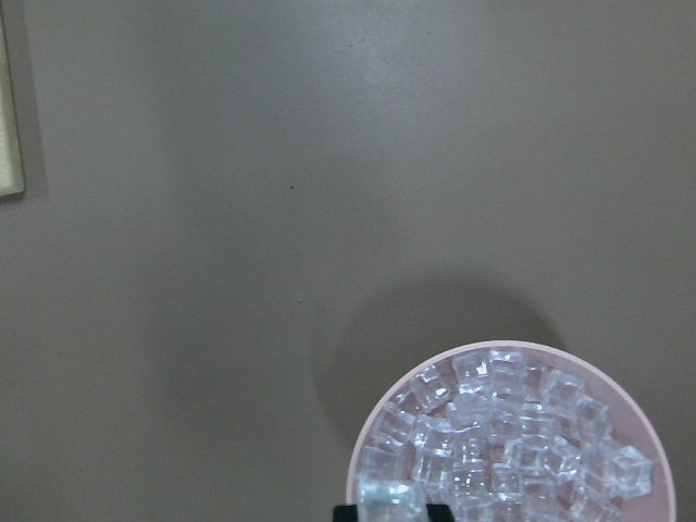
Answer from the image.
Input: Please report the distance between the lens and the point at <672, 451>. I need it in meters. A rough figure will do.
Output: I'd say 0.40 m.
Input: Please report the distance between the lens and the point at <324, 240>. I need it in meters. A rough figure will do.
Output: I'd say 0.42 m.
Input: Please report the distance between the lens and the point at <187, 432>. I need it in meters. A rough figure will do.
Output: I'd say 0.42 m.
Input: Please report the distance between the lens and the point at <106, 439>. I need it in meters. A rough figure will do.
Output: I'd say 0.42 m.
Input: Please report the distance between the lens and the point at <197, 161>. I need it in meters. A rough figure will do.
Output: I'd say 0.43 m.
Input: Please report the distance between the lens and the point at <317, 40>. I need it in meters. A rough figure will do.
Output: I'd say 0.43 m.
